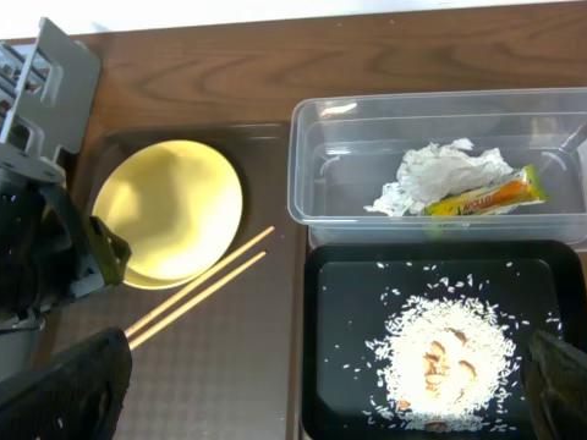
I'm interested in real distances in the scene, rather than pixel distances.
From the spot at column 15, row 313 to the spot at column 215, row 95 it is 36 centimetres.
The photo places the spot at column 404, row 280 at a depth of 42 centimetres.
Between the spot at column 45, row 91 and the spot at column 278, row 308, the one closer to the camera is the spot at column 278, row 308.
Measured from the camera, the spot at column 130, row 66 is 59 centimetres away.
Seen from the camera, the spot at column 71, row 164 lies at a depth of 55 centimetres.
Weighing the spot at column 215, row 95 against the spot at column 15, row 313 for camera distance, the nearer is the spot at column 15, row 313.
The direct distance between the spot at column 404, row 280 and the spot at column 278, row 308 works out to 14 centimetres.
